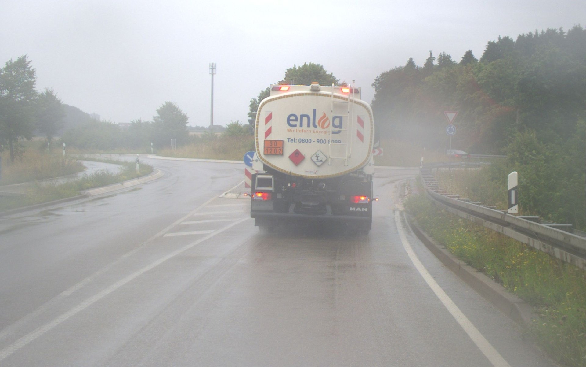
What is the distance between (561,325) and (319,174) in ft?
41.4

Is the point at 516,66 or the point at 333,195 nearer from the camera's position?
the point at 516,66

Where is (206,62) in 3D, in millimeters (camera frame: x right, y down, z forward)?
(-1665, -2306, 20669)

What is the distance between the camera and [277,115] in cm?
2070

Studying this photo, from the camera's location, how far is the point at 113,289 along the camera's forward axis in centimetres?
1226

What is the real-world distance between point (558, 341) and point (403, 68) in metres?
12.5

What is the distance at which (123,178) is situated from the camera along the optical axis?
46.1 m

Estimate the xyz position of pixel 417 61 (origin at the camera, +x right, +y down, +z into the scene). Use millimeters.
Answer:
(2452, -2282, 20344)

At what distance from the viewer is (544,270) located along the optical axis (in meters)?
12.2

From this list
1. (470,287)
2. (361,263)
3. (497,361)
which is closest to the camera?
(497,361)

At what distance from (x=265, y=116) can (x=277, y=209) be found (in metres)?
1.84

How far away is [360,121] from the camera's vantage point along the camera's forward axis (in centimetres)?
2050

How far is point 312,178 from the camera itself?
67.5ft

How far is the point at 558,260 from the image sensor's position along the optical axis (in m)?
11.1

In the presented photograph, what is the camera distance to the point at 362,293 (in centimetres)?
2039

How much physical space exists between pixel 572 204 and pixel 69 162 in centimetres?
3248

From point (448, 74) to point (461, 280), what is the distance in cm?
725

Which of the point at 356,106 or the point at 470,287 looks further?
the point at 356,106

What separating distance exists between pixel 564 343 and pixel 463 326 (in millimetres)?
1571

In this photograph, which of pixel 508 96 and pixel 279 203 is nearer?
pixel 508 96

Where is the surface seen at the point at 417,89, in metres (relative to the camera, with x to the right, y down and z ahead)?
(2.46, -1.74, 20.45)

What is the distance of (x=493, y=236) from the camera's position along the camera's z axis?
1520 centimetres

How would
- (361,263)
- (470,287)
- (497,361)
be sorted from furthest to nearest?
(361,263) > (470,287) > (497,361)
